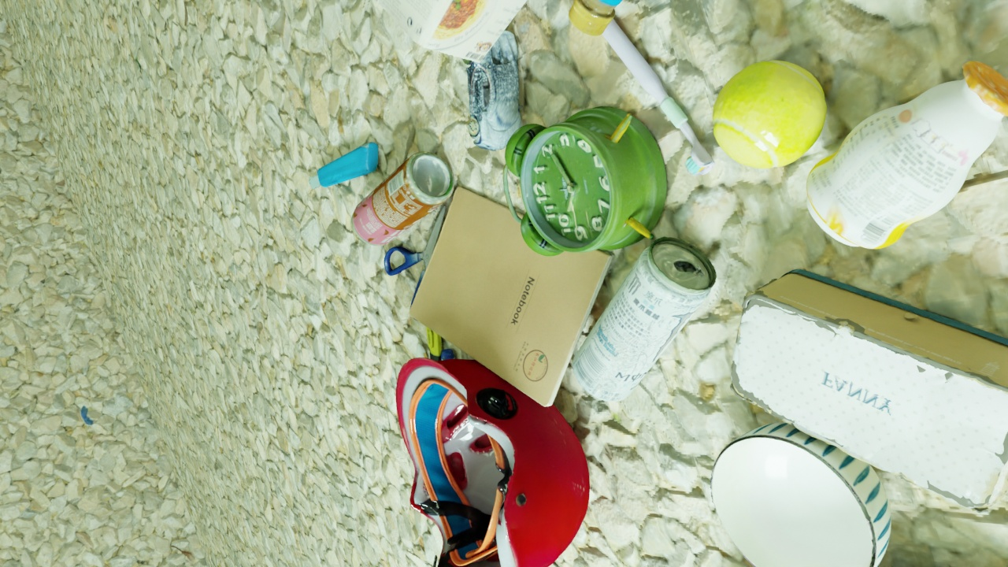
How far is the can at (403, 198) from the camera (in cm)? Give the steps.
Opposite edges: (355, 232), (447, 163)
Real span ≈ 12.5 cm
Apparent span = √((447 − 355)² + (232 − 163)²) = 115 px
Focal length ≈ 720 px
Distance from the camera = focal length × real span ÷ apparent span = 720 × 12.5 ÷ 115 = 78.3 cm
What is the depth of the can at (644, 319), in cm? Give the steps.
Opposite edges: (692, 246), (592, 397)
Real span ≈ 14.5 cm
Apparent span = √((692 − 592)² + (397 − 246)²) = 181 px
Distance from the camera = focal length × real span ÷ apparent span = 720 × 14.5 ÷ 181 = 57.7 cm
